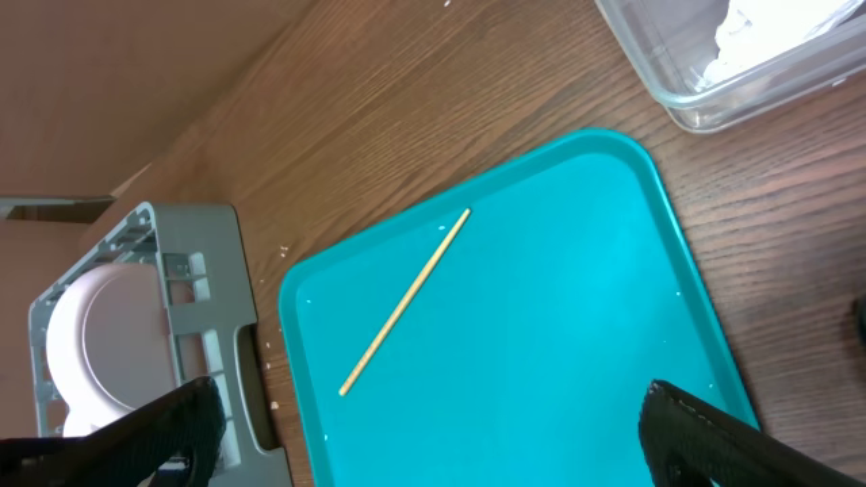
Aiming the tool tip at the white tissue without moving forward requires 0.19 metres to the right and 0.08 metres up.
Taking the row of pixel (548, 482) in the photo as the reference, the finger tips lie above it.
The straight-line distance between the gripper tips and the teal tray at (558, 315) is 0.26 metres.
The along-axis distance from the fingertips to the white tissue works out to 0.20 metres.
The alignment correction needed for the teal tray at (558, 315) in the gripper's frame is 0.10 metres to the right and 0.12 metres down.
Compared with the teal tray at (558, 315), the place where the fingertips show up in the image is lower.
